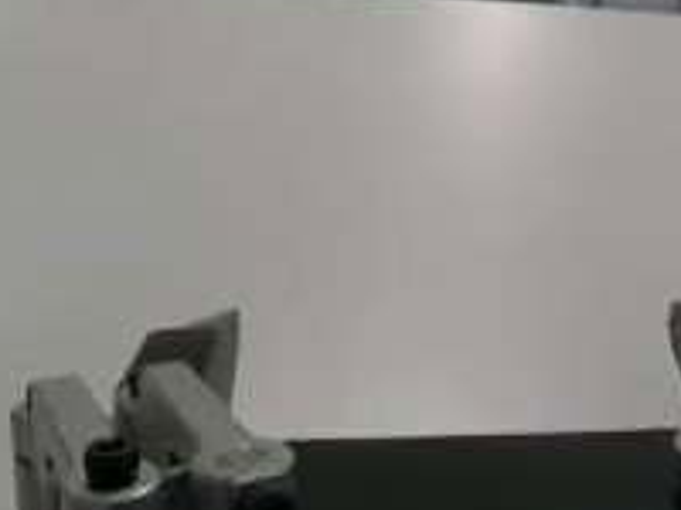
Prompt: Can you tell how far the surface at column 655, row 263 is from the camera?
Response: 39.7 cm

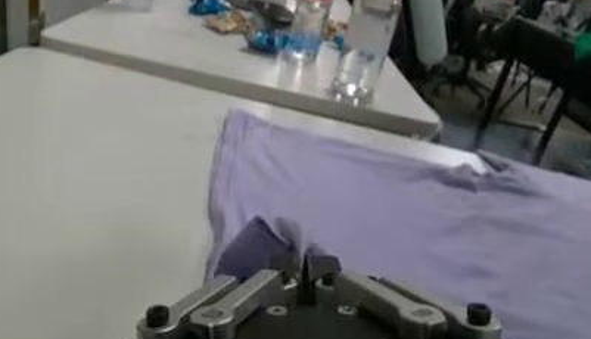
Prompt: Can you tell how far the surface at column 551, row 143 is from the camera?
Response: 341.4 cm

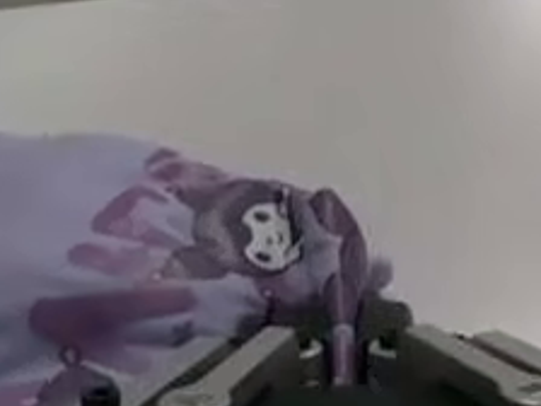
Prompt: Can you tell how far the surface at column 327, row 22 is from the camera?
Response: 42.5 cm

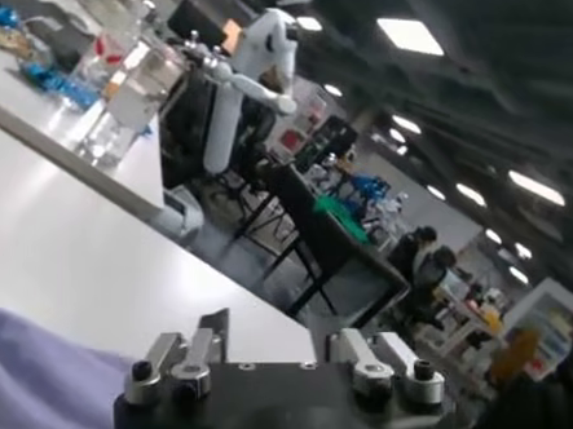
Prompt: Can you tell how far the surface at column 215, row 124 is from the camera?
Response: 223.9 cm

